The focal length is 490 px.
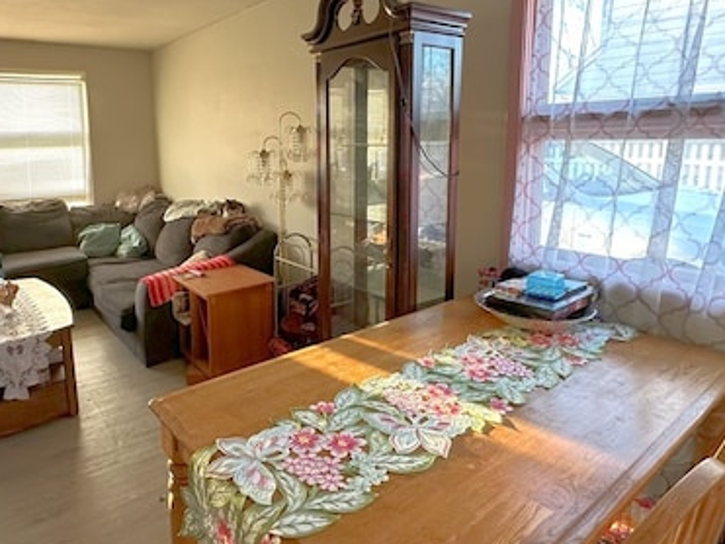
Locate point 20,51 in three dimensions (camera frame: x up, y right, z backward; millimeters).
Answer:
(2040, -3181, -3888)

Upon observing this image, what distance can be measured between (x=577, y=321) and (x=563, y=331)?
0.20ft

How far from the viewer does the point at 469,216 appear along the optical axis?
2190mm

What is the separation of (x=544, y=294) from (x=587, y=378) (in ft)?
1.14

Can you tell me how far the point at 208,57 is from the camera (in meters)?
3.72

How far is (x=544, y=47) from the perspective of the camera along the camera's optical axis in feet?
5.88

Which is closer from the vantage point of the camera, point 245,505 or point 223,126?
point 245,505

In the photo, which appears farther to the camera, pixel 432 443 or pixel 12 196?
pixel 12 196

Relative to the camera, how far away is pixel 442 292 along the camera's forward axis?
2118mm

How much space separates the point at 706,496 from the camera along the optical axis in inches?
31.6

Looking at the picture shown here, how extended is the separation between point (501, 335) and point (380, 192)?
2.31 feet

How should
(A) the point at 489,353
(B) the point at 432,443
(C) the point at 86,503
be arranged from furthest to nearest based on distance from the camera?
(C) the point at 86,503, (A) the point at 489,353, (B) the point at 432,443

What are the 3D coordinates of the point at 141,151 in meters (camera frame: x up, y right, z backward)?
(1.31, -2.41, -4.88)

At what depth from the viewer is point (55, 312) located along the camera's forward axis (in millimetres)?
2446

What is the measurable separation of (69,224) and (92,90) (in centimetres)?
139

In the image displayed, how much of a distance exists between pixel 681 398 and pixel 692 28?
1.02 metres

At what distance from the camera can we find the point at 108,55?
14.4ft

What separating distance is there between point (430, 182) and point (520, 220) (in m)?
0.37

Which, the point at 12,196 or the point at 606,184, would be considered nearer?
the point at 606,184

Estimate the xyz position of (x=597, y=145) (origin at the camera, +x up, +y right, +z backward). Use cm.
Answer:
(44, 77, -175)

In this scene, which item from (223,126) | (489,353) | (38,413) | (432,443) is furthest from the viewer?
(223,126)

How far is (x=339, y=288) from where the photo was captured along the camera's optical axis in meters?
2.27

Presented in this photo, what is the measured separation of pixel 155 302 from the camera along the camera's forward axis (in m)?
2.86
